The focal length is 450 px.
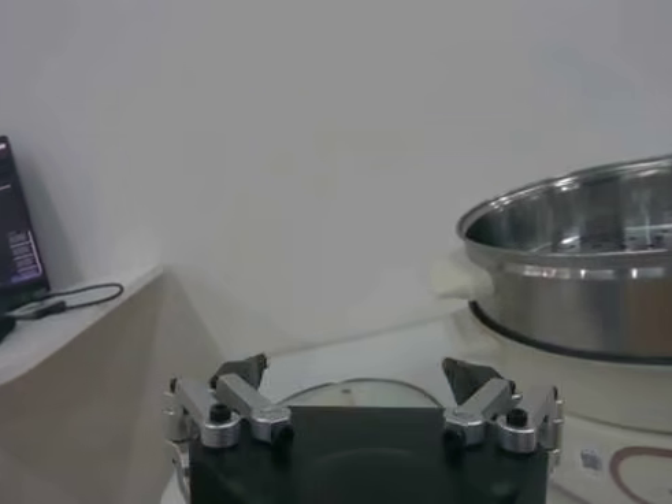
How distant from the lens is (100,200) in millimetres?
746

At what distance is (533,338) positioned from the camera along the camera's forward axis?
1.087 feet

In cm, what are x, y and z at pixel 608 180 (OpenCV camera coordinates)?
(28.6, -7.5, 46.7)

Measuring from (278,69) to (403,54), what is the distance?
18.6 cm

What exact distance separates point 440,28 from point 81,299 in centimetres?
63.4

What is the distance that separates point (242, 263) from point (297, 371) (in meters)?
0.198

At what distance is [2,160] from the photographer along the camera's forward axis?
0.706 metres

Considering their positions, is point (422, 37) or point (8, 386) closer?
point (422, 37)

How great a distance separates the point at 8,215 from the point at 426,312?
0.691 meters

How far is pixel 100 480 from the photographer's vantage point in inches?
34.81

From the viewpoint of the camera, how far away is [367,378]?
624 mm

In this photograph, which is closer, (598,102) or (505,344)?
(505,344)

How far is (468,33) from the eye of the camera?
2.107ft

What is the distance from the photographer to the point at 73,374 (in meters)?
0.829

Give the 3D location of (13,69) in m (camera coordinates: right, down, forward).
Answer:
(-0.512, -0.289, 0.711)

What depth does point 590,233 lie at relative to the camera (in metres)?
0.463

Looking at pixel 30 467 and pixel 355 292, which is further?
pixel 30 467

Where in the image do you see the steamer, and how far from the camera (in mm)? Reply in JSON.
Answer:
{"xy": [638, 275], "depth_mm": 261}
